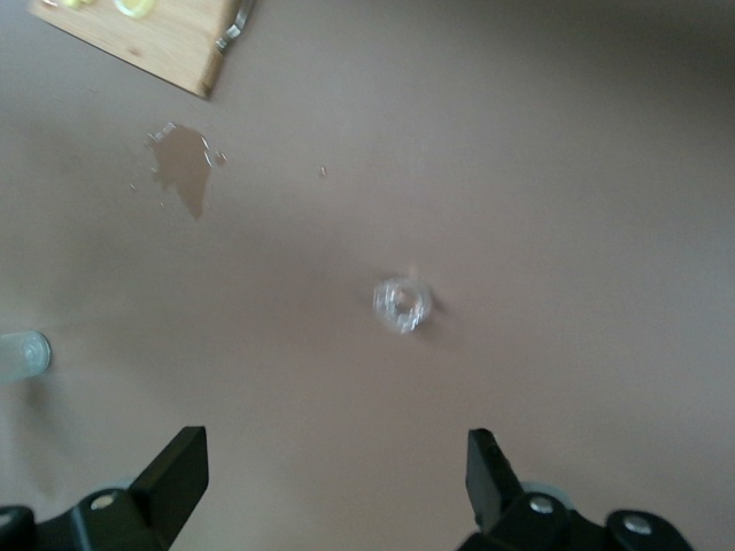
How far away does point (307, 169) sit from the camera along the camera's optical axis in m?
0.521

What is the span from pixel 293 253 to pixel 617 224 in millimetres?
345

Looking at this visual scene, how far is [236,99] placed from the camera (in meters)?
0.549

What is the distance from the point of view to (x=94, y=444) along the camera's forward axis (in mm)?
669

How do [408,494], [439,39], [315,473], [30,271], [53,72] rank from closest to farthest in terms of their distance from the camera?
[439,39] → [408,494] → [315,473] → [53,72] → [30,271]

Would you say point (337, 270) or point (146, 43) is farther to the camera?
point (146, 43)

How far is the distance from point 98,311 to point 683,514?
2.468 ft

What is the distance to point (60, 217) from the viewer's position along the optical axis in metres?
0.667

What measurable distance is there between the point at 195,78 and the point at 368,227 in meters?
0.290

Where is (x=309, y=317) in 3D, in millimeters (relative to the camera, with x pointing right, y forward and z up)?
(-73, 530, -48)

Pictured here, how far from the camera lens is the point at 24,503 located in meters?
0.732

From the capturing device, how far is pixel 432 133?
0.468 m

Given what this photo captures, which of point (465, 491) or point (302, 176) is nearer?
point (465, 491)

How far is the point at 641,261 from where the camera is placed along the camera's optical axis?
0.408m

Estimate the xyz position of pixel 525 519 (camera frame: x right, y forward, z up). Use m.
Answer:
(0.035, 0.099, -0.055)

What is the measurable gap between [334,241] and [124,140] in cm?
35.2

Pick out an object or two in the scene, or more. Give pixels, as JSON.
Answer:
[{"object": "clear glass", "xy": [402, 303]}]

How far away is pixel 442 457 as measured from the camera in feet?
1.583
